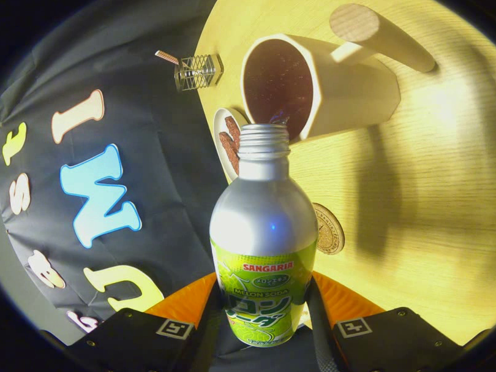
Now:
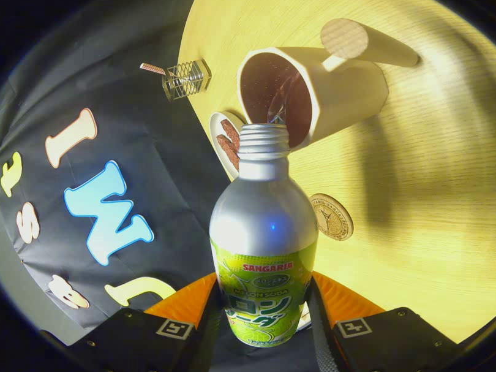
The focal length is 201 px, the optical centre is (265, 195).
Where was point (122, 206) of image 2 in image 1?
[114, 191]
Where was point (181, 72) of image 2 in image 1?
[195, 64]
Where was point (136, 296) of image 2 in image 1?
[114, 284]
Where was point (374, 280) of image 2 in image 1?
hidden
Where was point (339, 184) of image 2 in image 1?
[335, 194]
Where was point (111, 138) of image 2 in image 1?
[116, 122]
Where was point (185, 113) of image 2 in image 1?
[192, 106]
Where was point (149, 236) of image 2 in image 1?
[136, 225]
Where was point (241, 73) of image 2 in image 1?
[246, 61]
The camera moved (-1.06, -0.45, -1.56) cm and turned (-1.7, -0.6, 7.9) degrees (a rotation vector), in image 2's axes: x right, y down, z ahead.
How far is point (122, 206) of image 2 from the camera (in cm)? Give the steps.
In image 1: (114, 191)
Lens distortion: too large to triangulate
Estimated depth ≈ 60.4 cm
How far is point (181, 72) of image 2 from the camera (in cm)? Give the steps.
In image 1: (195, 64)
Lens distortion: too large to triangulate
Estimated depth ≈ 40.6 cm
